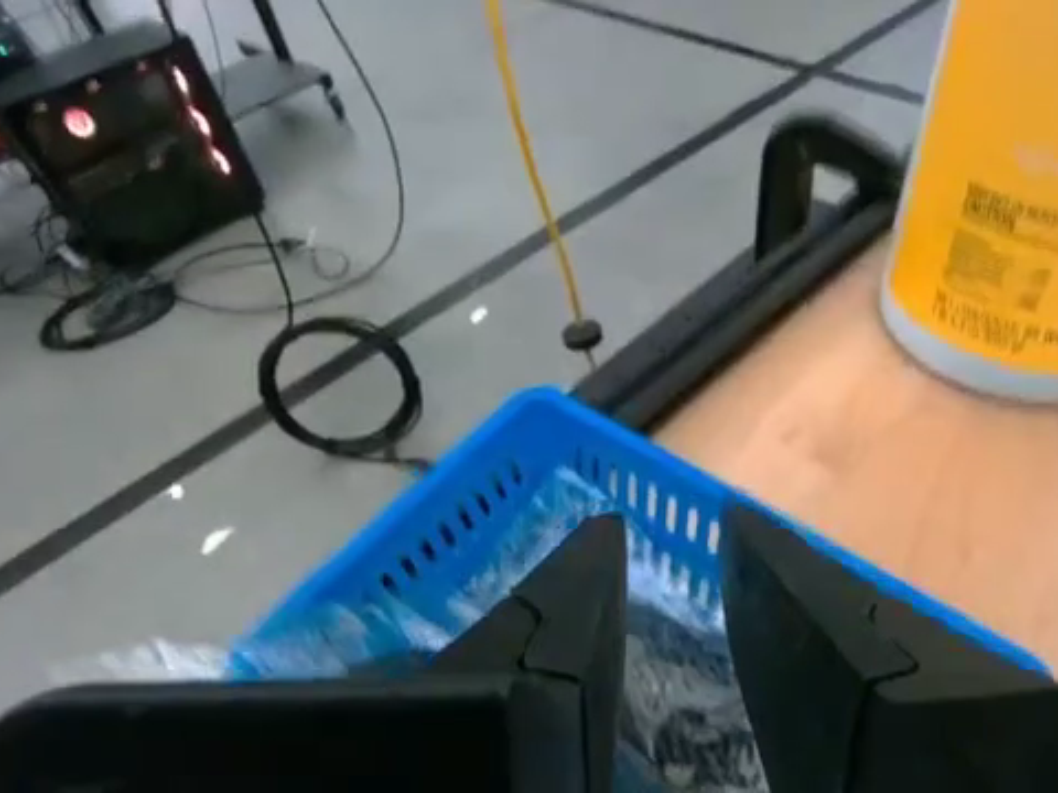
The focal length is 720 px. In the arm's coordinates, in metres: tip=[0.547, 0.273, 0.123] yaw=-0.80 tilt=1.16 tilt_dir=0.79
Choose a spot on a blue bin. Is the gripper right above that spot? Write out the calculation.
Blue bin: pixel (486, 476)
Where the gripper would land: (669, 719)
Gap right in the image ≈ -0.045 m
Gap up in the image ≈ 0.064 m
Image right, in the arm's axes = (cos(yaw), sin(yaw)) = (cos(-0.80), sin(-0.80)) = (0.697, -0.717)
Image up, in the arm's axes = (-sin(yaw), cos(yaw)) = (0.717, 0.697)
Move = gap right × image right + gap up × image up = -0.045 × (0.697, -0.717) + 0.064 × (0.717, 0.697) = (0.015, 0.077) m
New position = tip + move = (0.547, 0.273) + (0.015, 0.077) = (0.562, 0.350) m
Length of the move = √(0.015² + 0.077²) = 0.078 m
Lined up (within 0.02 m)? 0.078 ≥ 0.02, so no
